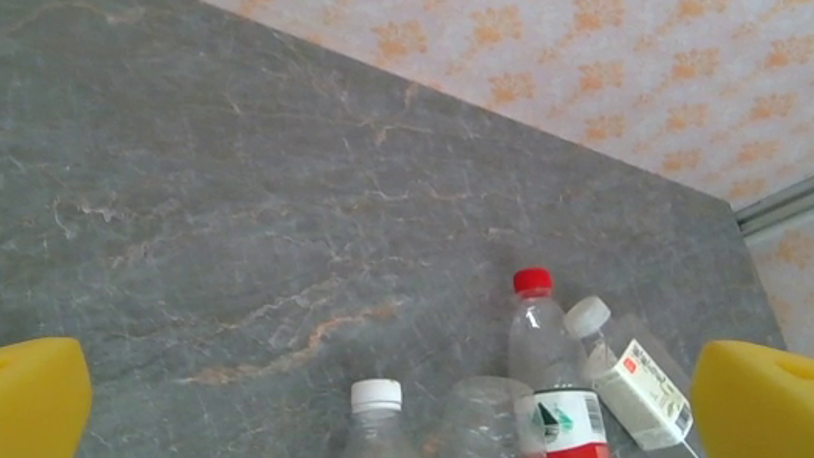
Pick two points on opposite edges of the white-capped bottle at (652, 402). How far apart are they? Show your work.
True span ~ 7.3 cm
Endpoints: (623, 425), (686, 377)
Span in the image = sqrt((686 - 623)**2 + (425 - 377)**2) = 79 px
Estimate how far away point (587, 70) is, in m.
0.64
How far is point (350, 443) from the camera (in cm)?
36.9
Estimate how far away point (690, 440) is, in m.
0.51
